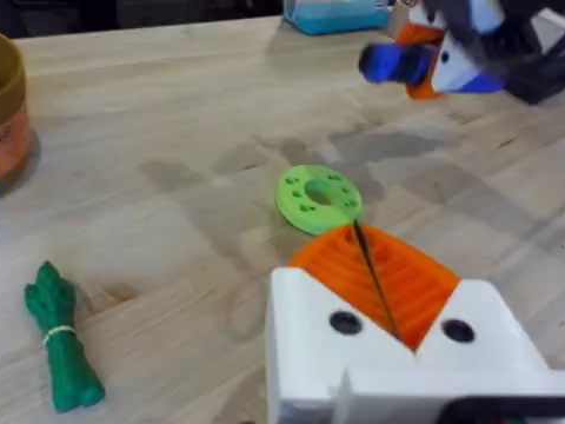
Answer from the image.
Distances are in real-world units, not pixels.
Measured point to point, pixel 334,88 and pixel 98,335 are 48 centimeters apart.
Looking through the camera, pixel 493,178 is about 58 centimeters away.
Pixel 246,269 lies at roughly 37 centimeters from the camera.
The actual distance between pixel 498,30 and pixel 493,178 is close to 24 centimeters.
A straight line from pixel 153,287 to pixel 246,269 would be 8 centimeters long.
In this image, the depth of pixel 2,313 is roughly 29 centimeters.
Looking through the camera, pixel 98,335 is about 30 centimeters away.
From the camera, pixel 334,88 is more distant than pixel 498,30 by 25 centimeters.
